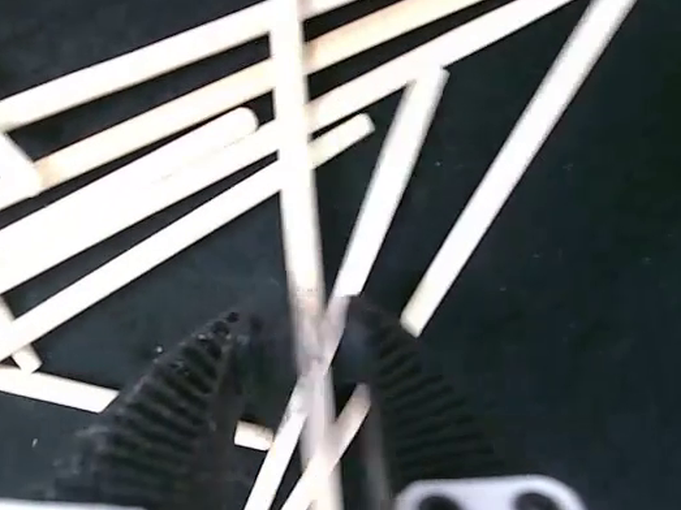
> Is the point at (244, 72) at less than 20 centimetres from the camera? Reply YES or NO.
YES.
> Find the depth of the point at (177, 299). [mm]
Approximately 138 millimetres.
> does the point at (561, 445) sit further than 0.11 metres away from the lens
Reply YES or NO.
YES.
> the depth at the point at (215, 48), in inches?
Approximately 4.6 inches.
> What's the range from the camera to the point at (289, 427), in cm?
Approximately 14.3 centimetres.
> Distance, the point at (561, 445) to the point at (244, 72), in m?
Approximately 0.126 metres.
